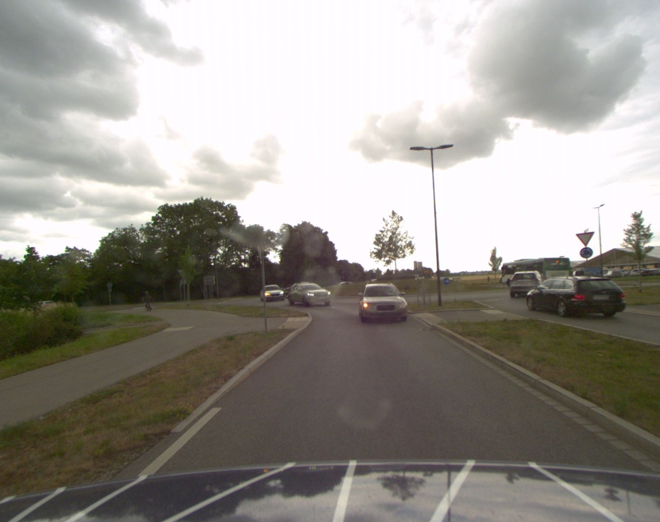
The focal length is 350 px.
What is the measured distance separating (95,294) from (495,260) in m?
65.9

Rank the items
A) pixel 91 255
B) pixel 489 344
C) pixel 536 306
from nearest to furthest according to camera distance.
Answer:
1. pixel 489 344
2. pixel 536 306
3. pixel 91 255

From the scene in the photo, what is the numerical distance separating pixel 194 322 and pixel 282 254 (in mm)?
58018

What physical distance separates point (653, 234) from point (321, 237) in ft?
189

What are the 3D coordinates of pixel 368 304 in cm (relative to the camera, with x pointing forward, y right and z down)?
(1306, 149, 167)

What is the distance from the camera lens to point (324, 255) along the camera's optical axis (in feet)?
238

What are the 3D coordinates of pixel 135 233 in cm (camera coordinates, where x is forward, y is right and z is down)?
(7423, -3915, -528)

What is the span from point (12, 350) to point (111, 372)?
807cm

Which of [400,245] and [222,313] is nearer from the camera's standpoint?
[222,313]

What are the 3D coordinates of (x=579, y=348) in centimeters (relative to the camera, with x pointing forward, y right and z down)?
(666, 509, 177)

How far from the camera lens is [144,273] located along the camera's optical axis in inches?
2371

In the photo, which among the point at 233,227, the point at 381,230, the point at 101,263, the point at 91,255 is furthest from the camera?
the point at 91,255

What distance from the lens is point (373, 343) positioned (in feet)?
30.2

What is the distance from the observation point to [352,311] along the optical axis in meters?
18.9

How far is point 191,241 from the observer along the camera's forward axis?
54102 millimetres

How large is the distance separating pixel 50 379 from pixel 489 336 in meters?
10.1

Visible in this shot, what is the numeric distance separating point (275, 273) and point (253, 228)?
10.8 m

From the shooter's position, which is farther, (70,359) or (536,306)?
(536,306)

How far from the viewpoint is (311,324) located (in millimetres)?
13767

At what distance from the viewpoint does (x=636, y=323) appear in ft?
34.1

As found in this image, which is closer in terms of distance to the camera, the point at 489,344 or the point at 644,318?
the point at 489,344

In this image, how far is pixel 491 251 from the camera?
51.2m

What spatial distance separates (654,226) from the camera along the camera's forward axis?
21.5 metres
